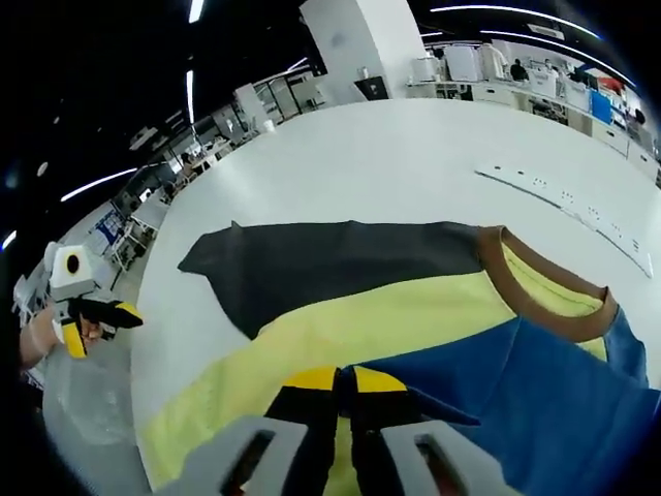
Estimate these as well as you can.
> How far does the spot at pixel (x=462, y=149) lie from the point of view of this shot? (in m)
0.277 m, roughly.
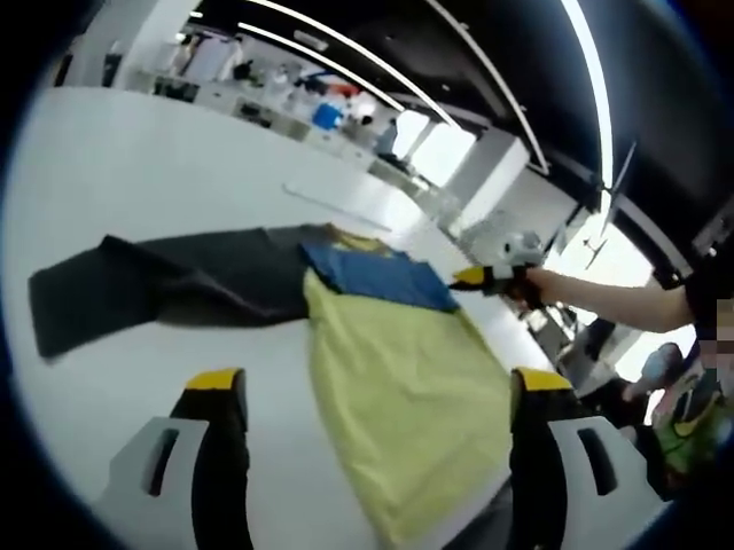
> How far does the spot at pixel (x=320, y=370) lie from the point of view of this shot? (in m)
0.193 m, roughly.
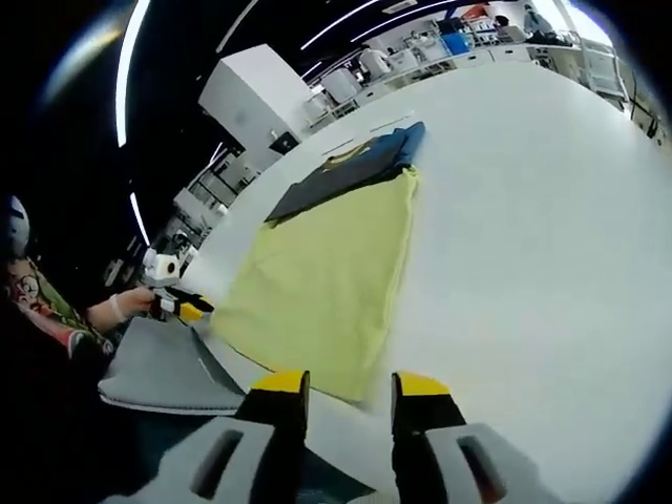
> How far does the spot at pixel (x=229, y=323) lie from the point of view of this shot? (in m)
0.301 m, roughly.
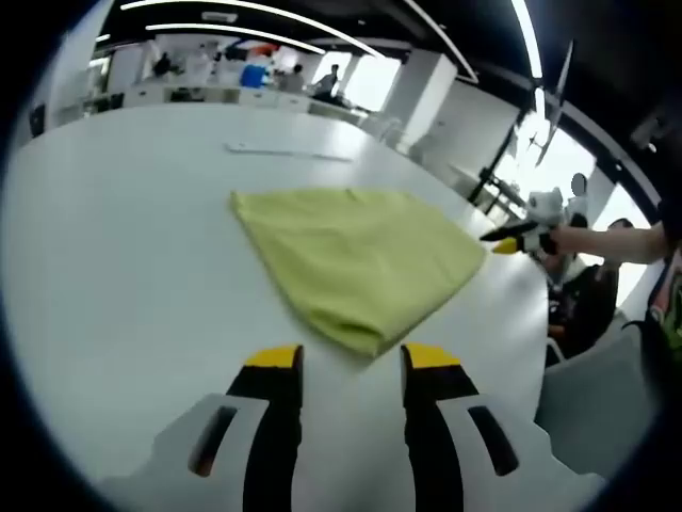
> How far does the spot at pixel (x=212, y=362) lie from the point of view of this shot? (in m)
0.103 m, roughly.
